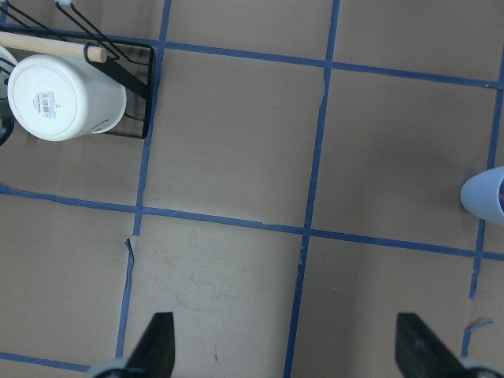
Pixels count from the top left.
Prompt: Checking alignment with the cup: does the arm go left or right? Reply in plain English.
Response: Right!

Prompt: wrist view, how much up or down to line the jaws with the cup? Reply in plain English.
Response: Looks like 19 mm up.

